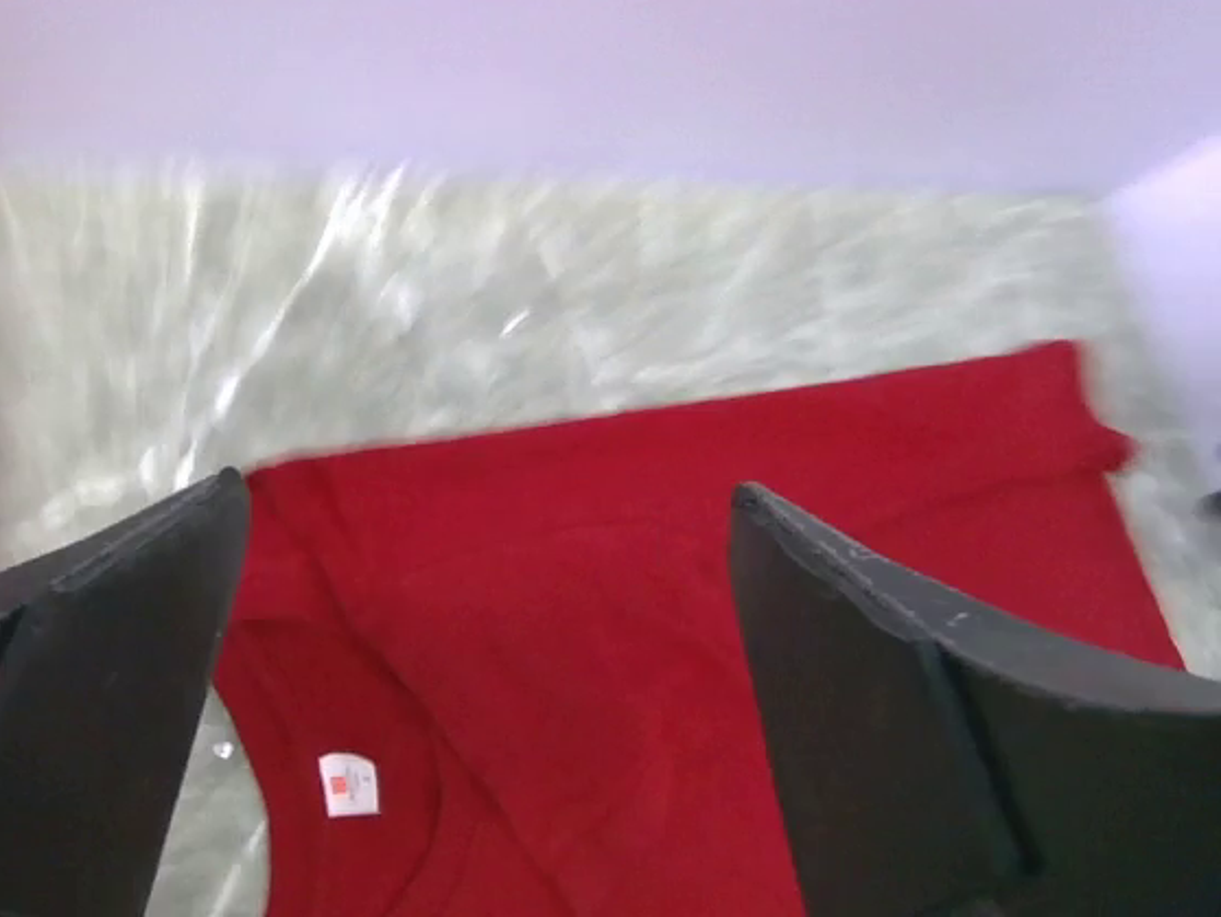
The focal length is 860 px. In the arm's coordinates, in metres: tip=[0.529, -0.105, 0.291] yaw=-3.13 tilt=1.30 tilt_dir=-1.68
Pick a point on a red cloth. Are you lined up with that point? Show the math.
Red cloth: pixel (493, 616)
Spot straight below the gripper: (268, 649)
Gap right in the picture ≈ 0.102 m
Gap up in the picture ≈ 0.021 m
Picture right, in the arm's axes = (cos(yaw), sin(yaw)) = (cos(-3.13), sin(-3.13)) = (-1.000, -0.012)
Picture up, in the arm's axes = (-sin(yaw), cos(yaw)) = (0.012, -1.000)
Move = gap right × picture right + gap up × picture up = 0.102 × (-1.000, -0.012) + 0.021 × (0.012, -1.000) = (-0.102, -0.022) m
Target = tip + move = (0.529, -0.105) + (-0.102, -0.022) = (0.427, -0.127) m
Length of the move = √((-0.102)² + (-0.022)²) = 0.104 m
Lined up (within 0.02 m)? 0.104 ≥ 0.02, so no
